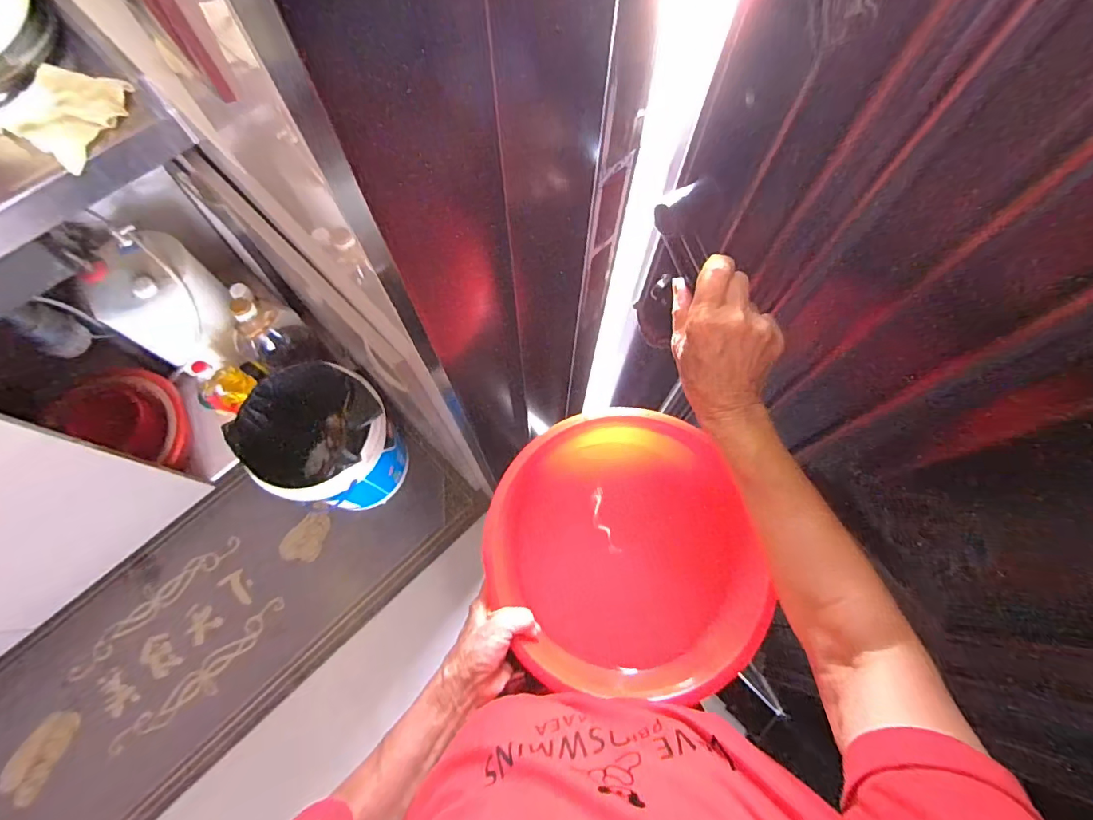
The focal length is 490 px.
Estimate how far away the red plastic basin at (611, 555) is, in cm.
52.0
